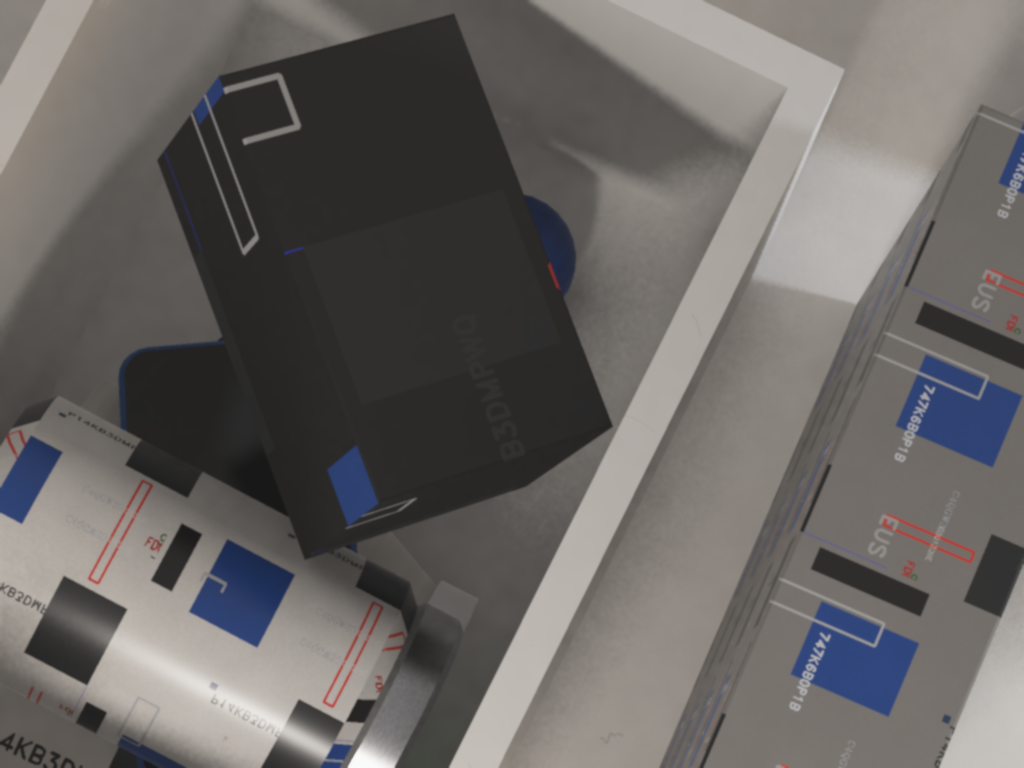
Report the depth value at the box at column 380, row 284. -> 90.0 cm
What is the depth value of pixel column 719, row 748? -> 81.5 cm
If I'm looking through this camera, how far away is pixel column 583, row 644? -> 110.8 cm
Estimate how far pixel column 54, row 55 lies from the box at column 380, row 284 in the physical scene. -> 10.8 cm
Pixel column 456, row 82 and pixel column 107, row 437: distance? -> 14.1 cm
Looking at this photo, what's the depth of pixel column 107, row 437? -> 95.3 cm
